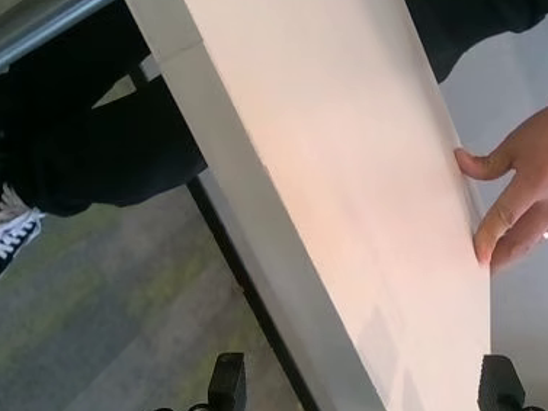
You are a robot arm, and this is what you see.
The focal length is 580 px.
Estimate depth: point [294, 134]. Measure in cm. I'd estimate 17.9 centimeters.
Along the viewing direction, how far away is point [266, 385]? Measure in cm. Estimated at 153.8 centimeters.
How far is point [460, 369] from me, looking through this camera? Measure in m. 0.259 meters, roughly.
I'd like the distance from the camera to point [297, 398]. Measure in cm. About 164.8 centimeters from the camera.
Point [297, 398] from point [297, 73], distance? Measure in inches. That's roughly 61.8 inches.
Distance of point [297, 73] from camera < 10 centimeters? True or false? false
